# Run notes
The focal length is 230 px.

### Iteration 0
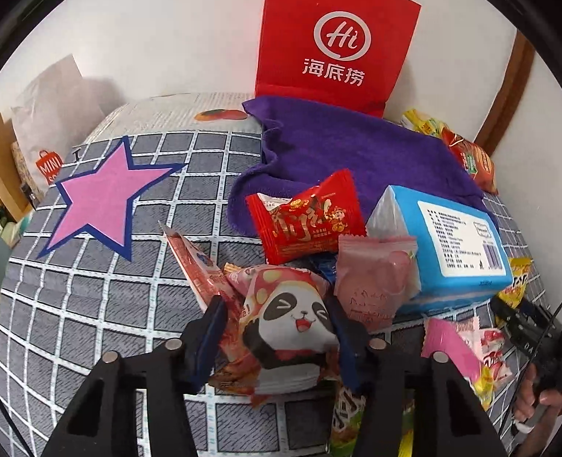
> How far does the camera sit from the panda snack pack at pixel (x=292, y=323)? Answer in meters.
Depth: 0.083m.
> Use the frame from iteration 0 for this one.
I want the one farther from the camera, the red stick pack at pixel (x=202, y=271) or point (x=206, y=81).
Point (x=206, y=81) is deeper.

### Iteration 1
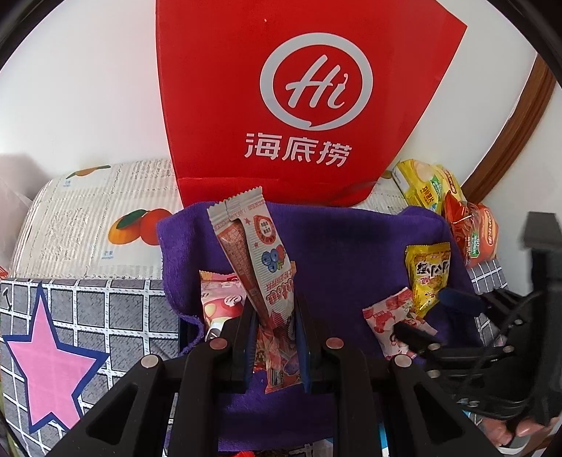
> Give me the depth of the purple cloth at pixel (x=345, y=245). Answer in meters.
Around 0.238m.

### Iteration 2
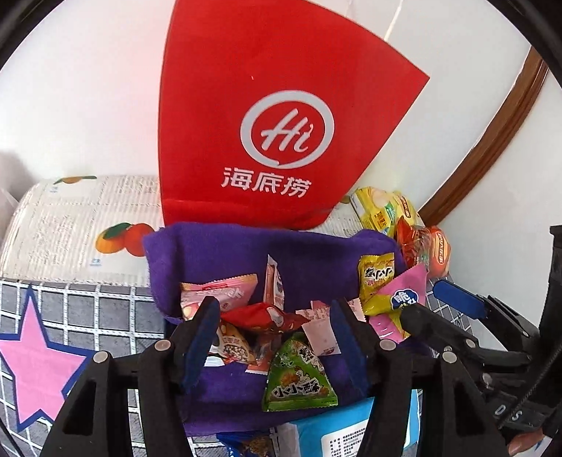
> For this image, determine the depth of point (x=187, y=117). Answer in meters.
0.154m from the camera.
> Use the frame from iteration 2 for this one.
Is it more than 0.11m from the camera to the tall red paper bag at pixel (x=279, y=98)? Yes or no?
yes
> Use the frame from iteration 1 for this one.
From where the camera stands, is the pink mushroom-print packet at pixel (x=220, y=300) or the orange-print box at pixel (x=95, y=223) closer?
Should be the pink mushroom-print packet.
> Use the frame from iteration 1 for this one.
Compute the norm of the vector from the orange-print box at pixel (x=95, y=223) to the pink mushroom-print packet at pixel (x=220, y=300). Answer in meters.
Just about 0.200m.
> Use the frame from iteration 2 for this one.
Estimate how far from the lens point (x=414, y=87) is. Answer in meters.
It's 0.157m away.
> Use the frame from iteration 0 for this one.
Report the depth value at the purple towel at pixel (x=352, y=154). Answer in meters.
Around 0.278m.
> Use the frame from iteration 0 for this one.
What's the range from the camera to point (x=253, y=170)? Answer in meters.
The depth is 0.161m.
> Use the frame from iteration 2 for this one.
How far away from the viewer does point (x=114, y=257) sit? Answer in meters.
Close to 0.209m.
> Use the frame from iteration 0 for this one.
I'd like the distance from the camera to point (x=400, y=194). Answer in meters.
Estimated at 0.153m.
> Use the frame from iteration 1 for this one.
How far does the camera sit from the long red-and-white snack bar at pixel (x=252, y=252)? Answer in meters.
The long red-and-white snack bar at pixel (x=252, y=252) sits about 0.089m away.
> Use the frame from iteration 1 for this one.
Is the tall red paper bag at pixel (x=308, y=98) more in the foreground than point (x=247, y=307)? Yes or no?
no
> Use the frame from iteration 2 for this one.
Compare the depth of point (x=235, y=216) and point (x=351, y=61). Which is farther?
Point (x=235, y=216), it's more distant.
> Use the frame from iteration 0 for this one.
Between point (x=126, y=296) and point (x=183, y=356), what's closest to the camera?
Looks like point (x=183, y=356).
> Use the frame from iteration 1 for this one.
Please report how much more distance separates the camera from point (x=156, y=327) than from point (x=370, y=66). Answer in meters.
It's 0.037m farther away.
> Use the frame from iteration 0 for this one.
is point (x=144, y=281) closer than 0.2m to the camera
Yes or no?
yes
